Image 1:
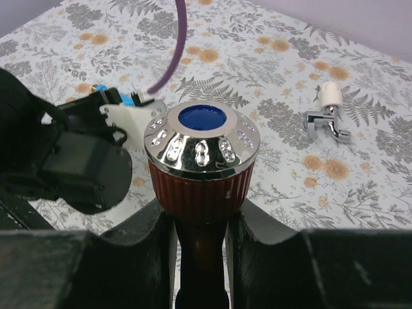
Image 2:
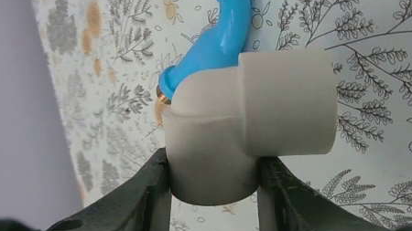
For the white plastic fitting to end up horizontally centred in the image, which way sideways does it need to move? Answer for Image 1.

left

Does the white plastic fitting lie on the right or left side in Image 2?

right

